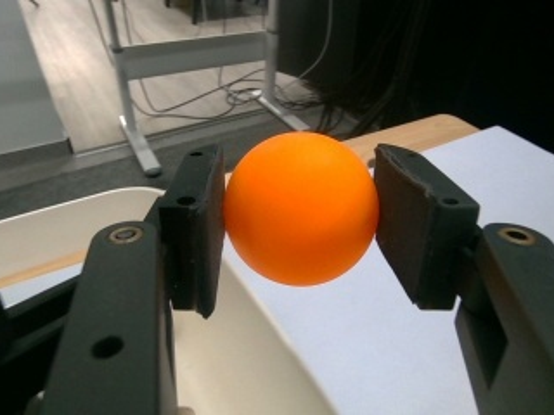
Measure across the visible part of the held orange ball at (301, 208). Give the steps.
True size ≈ 4.7 cm
Endpoints: (301, 132), (301, 286)
Apparent size = 286 - 132 = 154 px
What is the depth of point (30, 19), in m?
3.212
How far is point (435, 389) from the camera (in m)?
0.293
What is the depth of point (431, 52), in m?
1.512
